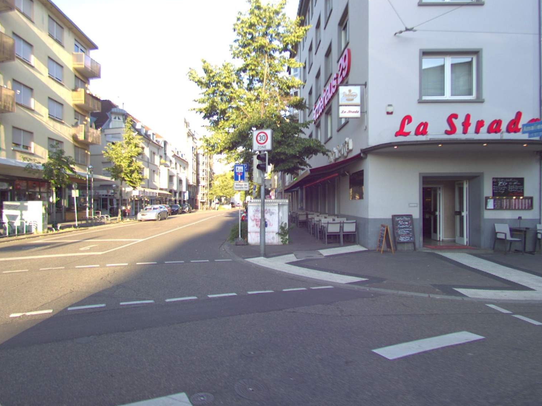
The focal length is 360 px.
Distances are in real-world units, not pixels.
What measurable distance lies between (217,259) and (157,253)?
226 centimetres

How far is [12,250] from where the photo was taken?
12.2 metres

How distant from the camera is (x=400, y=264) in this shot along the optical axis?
31.8 ft

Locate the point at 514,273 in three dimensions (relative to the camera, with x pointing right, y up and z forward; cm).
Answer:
(568, -160, 873)

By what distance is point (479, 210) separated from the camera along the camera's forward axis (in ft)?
39.8

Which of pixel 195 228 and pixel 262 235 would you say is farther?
pixel 195 228

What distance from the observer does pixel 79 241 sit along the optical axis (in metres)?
15.2

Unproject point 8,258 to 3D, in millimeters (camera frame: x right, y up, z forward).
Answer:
(-7752, -1603, 10232)

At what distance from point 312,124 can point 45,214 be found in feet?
47.3

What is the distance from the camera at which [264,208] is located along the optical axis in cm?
1321

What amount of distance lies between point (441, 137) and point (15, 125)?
82.7 ft

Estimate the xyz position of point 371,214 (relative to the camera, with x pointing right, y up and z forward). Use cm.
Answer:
(324, -38, 1184)

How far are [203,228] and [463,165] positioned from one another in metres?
14.6

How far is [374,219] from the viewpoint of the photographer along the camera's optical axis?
38.8 ft

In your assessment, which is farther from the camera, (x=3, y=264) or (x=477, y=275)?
(x=3, y=264)

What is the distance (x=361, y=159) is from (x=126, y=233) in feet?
42.5

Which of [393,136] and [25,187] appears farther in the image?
[25,187]

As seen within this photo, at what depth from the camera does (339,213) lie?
17.8 metres

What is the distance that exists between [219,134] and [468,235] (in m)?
10.7

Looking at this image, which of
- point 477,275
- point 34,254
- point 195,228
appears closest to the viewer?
point 477,275

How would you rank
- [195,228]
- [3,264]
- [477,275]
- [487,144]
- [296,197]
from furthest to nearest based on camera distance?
[296,197], [195,228], [487,144], [3,264], [477,275]

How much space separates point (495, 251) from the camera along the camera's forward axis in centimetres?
1183

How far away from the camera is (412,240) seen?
11.7 m
